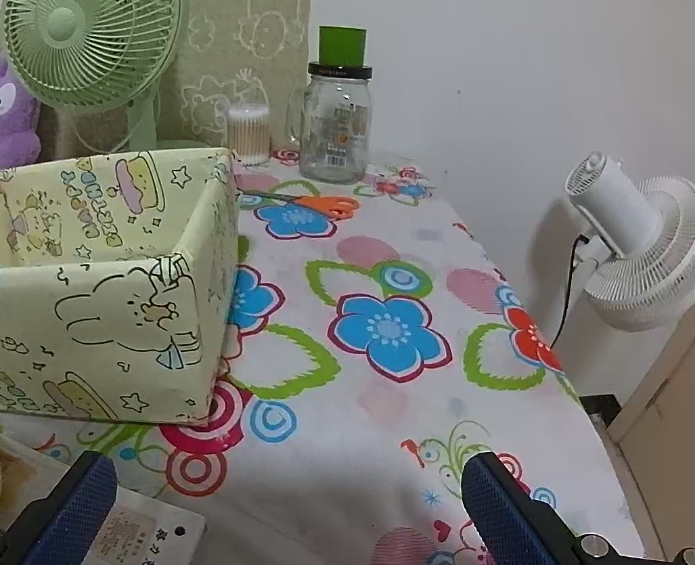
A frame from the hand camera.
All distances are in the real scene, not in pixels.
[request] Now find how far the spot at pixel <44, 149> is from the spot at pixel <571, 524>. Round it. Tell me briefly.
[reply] 77cm
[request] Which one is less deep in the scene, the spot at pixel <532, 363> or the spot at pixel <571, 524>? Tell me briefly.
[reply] The spot at pixel <571, 524>, it seems.
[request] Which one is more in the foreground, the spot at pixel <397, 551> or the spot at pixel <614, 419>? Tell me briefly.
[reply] The spot at pixel <397, 551> is the nearer one.
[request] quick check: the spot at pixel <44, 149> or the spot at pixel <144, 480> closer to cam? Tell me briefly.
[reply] The spot at pixel <144, 480>, it seems.
